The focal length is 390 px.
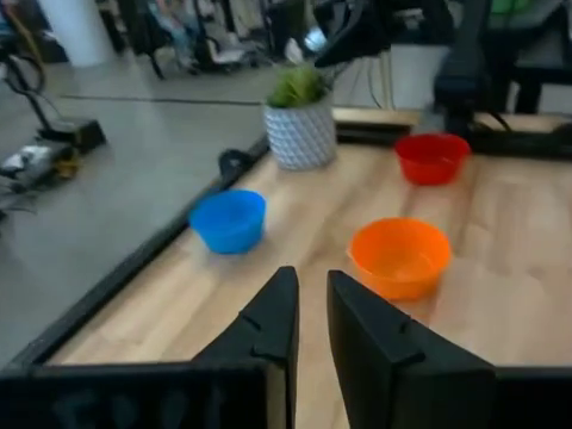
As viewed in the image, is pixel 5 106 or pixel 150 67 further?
pixel 150 67

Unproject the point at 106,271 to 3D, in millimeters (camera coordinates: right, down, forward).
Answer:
(-997, 315, 2117)

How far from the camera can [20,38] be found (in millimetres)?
2993

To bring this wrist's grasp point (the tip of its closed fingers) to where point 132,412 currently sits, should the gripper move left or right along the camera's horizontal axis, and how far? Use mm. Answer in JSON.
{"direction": "left", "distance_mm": 23}

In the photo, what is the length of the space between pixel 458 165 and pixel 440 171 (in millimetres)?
32

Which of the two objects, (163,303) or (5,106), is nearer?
(163,303)

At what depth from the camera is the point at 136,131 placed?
149.18 inches

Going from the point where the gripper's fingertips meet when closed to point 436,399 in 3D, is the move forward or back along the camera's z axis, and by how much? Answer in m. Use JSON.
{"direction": "back", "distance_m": 0.061}

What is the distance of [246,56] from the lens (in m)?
4.918

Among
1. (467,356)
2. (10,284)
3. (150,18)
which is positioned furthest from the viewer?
(150,18)

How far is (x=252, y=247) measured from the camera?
1.926ft

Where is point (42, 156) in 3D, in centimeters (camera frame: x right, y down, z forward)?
(-206.7, -48.9, 322.1)

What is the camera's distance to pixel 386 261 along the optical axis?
51.6 cm

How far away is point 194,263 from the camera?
575 millimetres

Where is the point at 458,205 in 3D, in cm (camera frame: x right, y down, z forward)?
(26.4, -1.3, 59.5)

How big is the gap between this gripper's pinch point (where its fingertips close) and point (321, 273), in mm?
419

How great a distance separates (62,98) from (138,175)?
2.562 meters

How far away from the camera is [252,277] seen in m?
0.536

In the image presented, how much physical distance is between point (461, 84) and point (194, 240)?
50.7 cm

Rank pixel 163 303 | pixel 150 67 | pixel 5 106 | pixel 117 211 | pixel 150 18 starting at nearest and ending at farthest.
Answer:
pixel 163 303, pixel 117 211, pixel 5 106, pixel 150 18, pixel 150 67

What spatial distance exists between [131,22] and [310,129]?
5505 mm

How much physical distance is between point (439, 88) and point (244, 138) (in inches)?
109.01

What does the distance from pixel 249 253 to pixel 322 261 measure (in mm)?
112

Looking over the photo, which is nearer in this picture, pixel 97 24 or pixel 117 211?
pixel 117 211

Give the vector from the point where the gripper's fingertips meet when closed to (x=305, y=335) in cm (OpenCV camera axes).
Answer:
(1.4, 11.9, 33.5)

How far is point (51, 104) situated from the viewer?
13.593 feet

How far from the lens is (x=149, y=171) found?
305.7cm
